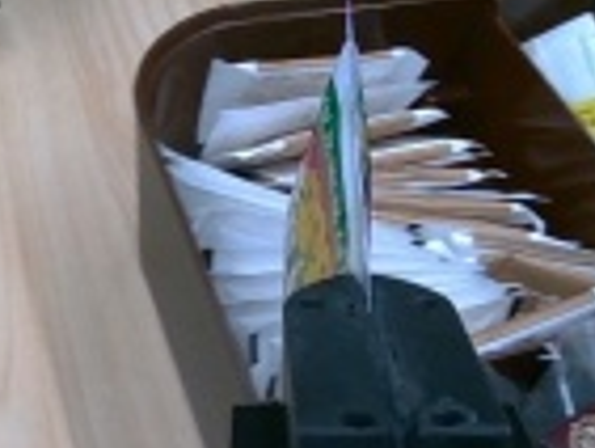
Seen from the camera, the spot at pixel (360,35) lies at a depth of 29.1 cm.
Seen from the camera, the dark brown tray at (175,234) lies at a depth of 22.2 cm.
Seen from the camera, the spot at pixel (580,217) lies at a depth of 27.4 cm.
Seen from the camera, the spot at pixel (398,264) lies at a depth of 22.6 cm.
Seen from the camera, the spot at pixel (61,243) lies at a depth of 28.5 cm.
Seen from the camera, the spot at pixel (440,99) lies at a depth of 32.1 cm.
